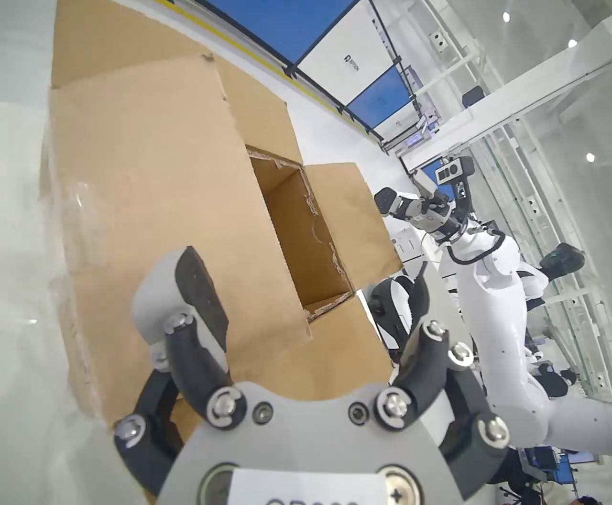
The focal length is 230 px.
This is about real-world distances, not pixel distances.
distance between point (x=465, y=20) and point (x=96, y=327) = 918 centimeters.
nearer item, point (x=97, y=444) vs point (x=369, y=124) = Point (x=97, y=444).
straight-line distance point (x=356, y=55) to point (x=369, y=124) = 199 centimeters.
